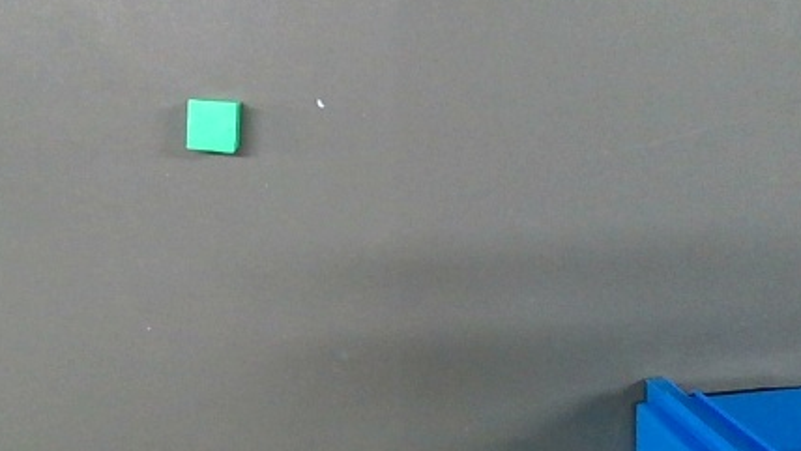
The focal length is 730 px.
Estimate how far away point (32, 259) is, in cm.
57.6
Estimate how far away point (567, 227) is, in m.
0.566
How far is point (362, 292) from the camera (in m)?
0.578
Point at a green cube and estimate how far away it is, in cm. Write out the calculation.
Pixel: (216, 118)
Endpoints: (188, 127), (240, 127)
Size in pixels = 240 − 188 = 52 px
True size ≈ 3.9 cm
Distance from the camera = focal length × true size / size in pixels = 730 × 3.9 / 52 = 54.8 cm
